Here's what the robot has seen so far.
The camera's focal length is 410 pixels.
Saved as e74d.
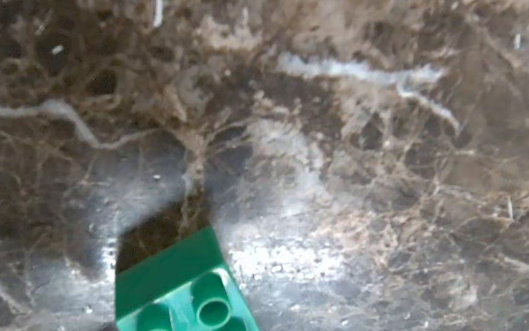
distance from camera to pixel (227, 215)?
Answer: approx. 11.8 centimetres
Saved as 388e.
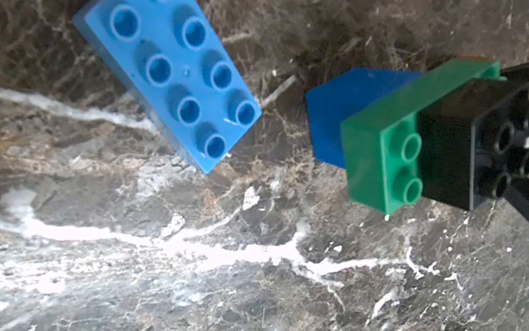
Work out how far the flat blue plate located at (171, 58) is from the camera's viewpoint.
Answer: approx. 13.5 centimetres
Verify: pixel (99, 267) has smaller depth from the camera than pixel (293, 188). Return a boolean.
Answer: true
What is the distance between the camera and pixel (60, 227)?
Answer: approx. 14.3 centimetres
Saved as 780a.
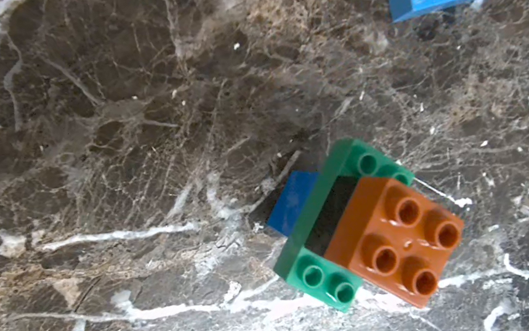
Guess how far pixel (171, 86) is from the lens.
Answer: approx. 21.4 centimetres
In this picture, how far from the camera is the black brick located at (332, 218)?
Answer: approx. 16.7 centimetres
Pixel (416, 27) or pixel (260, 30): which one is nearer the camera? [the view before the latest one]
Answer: pixel (260, 30)
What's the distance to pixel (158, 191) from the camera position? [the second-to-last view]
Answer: approx. 16.4 centimetres
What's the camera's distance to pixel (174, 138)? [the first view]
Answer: approx. 10.5 centimetres
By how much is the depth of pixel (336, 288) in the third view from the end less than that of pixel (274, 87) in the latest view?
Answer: 8.8 centimetres
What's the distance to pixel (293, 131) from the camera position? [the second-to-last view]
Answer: approx. 19.9 centimetres
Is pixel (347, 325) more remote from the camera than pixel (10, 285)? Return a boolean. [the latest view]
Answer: true
